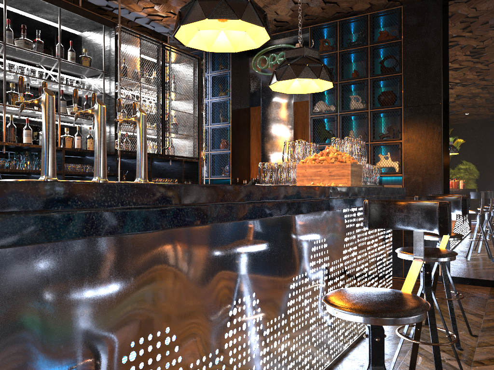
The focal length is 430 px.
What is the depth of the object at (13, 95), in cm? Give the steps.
Edge pixels: (12, 82), (12, 105)
Physical span ≈ 22.5 cm
Span in pixels = 105 − 82 = 23 px
Distance from the camera = focal length × physical span / span in pixels = 430 × 22.5 / 23 = 420.7 cm
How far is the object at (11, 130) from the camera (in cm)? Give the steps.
Edge pixels: (11, 114), (11, 142)
Physical span ≈ 27.0 cm
Span in pixels = 142 − 114 = 28 px
Distance from the camera = focal length × physical span / span in pixels = 430 × 27.0 / 28 = 414.6 cm
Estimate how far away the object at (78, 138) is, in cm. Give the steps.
Edge pixels: (78, 125), (78, 148)
Physical span ≈ 26.0 cm
Span in pixels = 148 − 125 = 23 px
Distance from the camera = focal length × physical span / span in pixels = 430 × 26.0 / 23 = 486.1 cm
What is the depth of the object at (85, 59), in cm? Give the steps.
Edge pixels: (85, 48), (85, 66)
Physical span ≈ 20.2 cm
Span in pixels = 66 − 48 = 18 px
Distance from the camera = focal length × physical span / span in pixels = 430 × 20.2 / 18 = 482.6 cm
